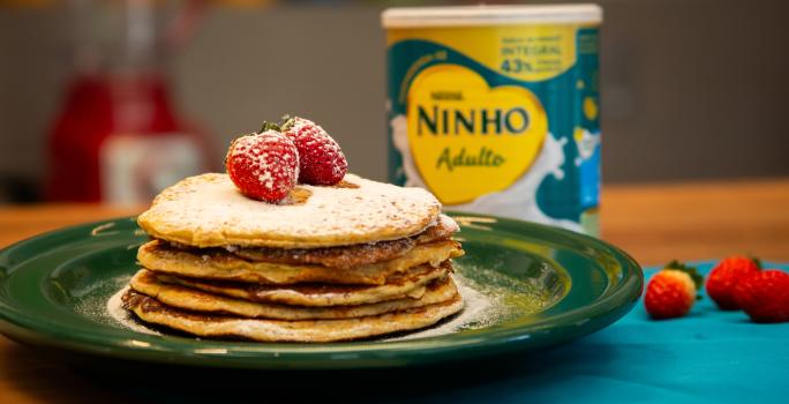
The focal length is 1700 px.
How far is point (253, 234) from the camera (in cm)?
64.4
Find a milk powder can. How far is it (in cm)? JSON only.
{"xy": [497, 109], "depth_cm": 80.3}
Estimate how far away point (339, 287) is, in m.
0.656
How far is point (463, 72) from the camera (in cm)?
80.6
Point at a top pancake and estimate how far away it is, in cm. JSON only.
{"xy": [290, 217], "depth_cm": 65.9}
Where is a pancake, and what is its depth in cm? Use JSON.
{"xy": [285, 326], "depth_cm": 64.4}
